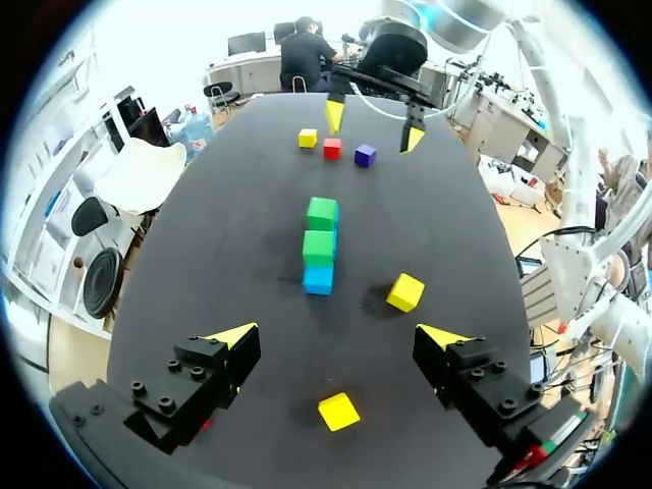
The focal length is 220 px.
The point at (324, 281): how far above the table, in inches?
1.1 in
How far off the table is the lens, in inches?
9.8 in
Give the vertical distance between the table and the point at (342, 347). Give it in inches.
0.0 in
